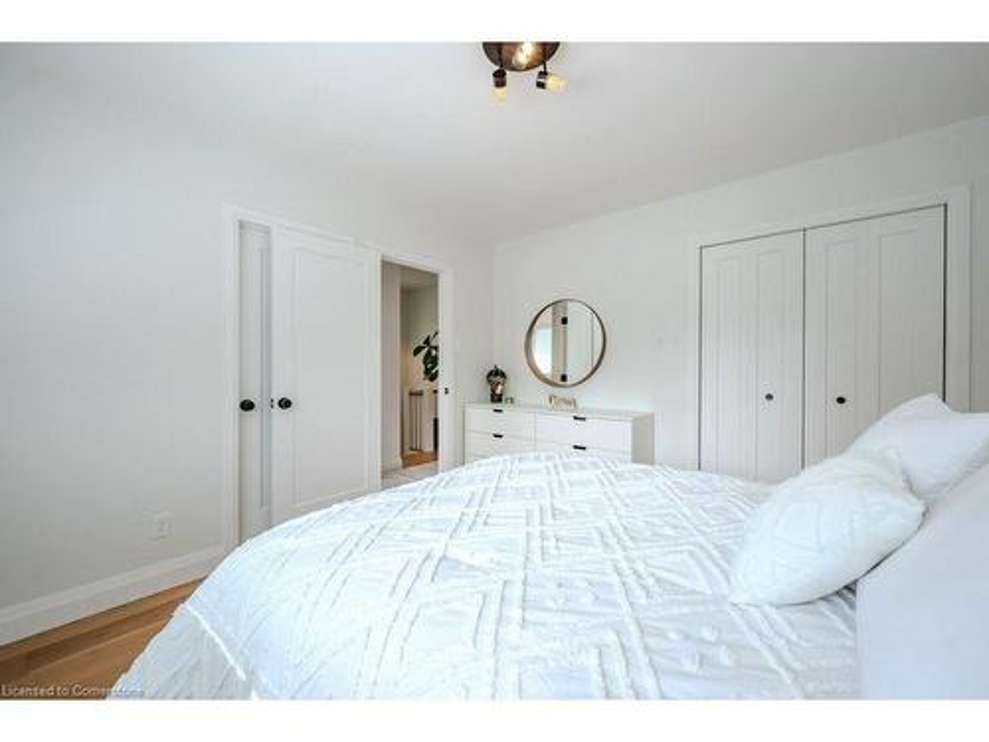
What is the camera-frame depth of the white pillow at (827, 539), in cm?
76.1
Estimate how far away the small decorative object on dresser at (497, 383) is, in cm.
390.4
